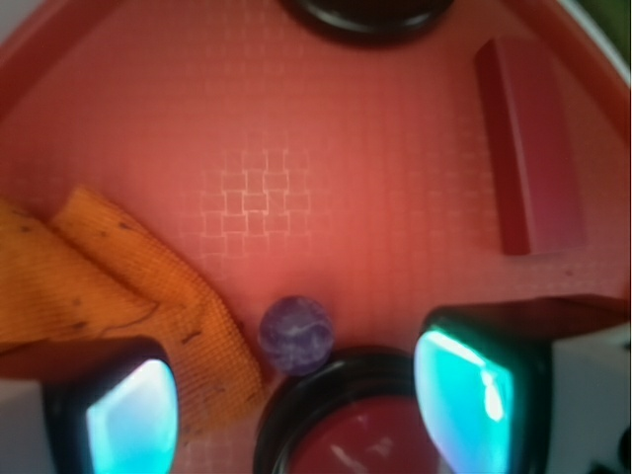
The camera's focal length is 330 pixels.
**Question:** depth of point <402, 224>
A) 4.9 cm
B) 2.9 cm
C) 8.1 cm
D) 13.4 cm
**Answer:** D) 13.4 cm

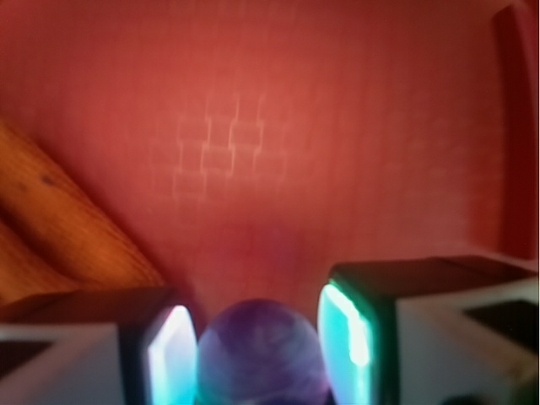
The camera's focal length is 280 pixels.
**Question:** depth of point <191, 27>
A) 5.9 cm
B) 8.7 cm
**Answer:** B) 8.7 cm

